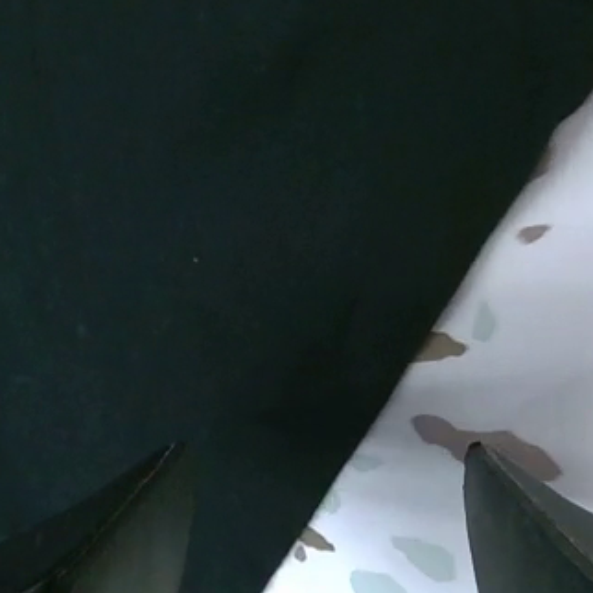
I want to know the distance between the gripper fingertips and the dark cloth at (91, 194).
(A) 25 mm
(B) 43 mm
(C) 75 mm
(D) 14 mm
C
